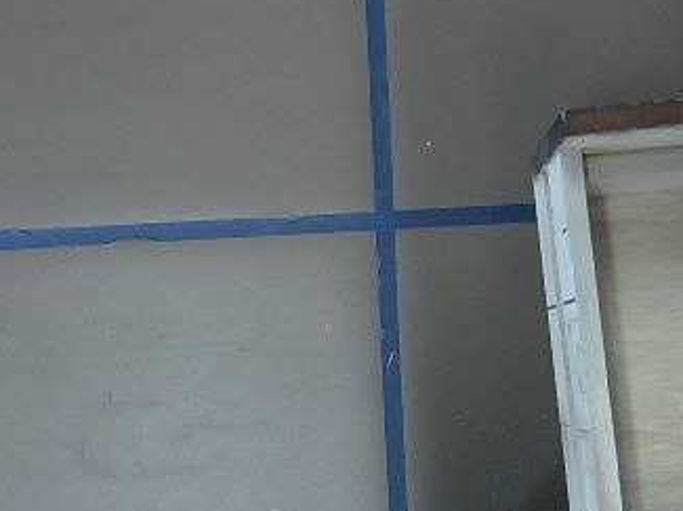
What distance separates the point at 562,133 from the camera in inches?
13.85

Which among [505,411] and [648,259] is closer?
[648,259]

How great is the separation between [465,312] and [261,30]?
7.12 inches

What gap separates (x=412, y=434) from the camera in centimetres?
51.9

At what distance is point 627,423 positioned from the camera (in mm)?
396

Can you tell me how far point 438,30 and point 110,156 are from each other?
183mm

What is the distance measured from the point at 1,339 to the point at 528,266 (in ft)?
0.925

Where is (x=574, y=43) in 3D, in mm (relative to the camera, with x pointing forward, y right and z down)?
(511, 121, -110)

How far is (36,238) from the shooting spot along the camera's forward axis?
52.3 centimetres

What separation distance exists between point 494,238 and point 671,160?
14.5 cm

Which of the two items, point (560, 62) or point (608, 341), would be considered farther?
point (560, 62)

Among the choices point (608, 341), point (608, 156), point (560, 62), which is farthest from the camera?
point (560, 62)

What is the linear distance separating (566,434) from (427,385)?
128 millimetres

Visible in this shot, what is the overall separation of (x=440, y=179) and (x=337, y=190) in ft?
0.177

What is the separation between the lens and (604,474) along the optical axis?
34.6cm

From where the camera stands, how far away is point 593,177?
387mm

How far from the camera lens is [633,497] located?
15.44 inches

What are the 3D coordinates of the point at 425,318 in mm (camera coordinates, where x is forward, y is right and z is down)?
(517, 44, 33)

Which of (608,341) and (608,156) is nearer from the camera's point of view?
(608,156)

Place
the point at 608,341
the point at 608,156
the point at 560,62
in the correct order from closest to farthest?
the point at 608,156 → the point at 608,341 → the point at 560,62

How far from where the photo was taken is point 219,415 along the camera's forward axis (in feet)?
1.713

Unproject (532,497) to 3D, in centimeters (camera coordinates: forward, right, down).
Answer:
(51.7, 10.2, 12.9)

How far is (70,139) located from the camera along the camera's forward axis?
52.1 cm
